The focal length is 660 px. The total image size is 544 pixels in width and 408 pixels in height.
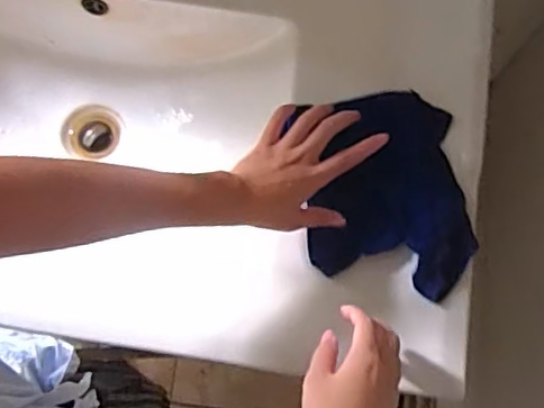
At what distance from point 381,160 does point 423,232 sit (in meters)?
0.079

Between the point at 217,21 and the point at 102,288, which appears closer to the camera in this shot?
the point at 102,288

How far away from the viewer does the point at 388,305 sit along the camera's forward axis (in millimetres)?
595

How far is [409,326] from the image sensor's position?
587 millimetres

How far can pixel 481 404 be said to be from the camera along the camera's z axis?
1.052 m

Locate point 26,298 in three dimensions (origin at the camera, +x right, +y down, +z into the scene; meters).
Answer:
(-0.215, 0.082, 0.571)

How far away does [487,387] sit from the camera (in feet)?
3.463

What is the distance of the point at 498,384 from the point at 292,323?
58.9cm

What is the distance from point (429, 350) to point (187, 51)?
411 millimetres

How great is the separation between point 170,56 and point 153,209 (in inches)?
13.28

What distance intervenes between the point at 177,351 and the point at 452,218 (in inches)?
10.74

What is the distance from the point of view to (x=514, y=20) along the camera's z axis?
2.859 feet

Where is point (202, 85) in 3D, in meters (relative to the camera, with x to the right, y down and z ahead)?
(-0.081, -0.137, 0.758)

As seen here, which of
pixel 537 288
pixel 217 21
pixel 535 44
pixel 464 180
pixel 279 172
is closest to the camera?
pixel 279 172

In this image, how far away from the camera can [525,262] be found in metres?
1.030

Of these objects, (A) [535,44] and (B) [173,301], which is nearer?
(B) [173,301]

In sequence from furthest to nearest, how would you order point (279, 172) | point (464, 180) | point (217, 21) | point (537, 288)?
point (537, 288)
point (217, 21)
point (464, 180)
point (279, 172)

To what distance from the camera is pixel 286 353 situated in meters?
0.571

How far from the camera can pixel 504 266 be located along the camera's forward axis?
1046 mm

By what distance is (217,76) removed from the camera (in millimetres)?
752

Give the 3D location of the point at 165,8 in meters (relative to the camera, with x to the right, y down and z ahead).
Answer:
(-0.112, -0.206, 0.685)

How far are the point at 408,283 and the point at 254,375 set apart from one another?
754mm
